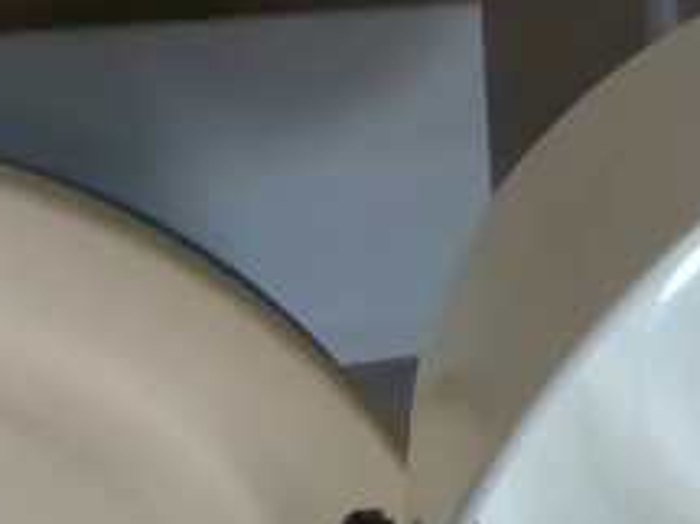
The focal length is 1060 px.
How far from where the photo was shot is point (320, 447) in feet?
0.562

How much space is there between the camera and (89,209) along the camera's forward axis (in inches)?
5.84

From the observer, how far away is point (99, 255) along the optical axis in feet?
0.507

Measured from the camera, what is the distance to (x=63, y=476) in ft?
0.644

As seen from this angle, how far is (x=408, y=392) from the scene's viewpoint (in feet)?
0.738

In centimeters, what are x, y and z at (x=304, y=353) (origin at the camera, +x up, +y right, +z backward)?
(-1.3, -0.6, -15.8)

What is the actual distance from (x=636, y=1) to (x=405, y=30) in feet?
0.170

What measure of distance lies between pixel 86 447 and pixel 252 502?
0.031m

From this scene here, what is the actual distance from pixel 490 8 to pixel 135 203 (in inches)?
3.24

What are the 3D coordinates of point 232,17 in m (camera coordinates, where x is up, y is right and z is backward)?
(0.048, -0.023, -0.207)

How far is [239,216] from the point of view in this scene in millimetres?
213

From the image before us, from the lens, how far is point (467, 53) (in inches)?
8.51

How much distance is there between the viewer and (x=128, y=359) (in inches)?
7.07

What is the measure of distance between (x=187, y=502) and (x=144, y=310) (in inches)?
1.97

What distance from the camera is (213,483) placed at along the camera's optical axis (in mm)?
196

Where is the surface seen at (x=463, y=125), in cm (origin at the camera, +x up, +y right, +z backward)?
(2.9, 2.4, -21.9)
